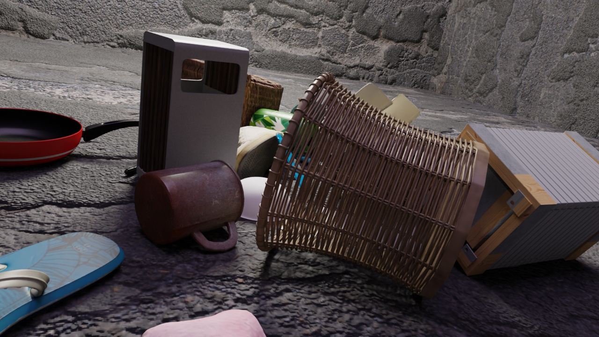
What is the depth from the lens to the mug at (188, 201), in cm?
53.2
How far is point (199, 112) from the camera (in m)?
0.608
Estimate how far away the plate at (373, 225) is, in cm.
68.4
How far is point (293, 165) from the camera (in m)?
0.707
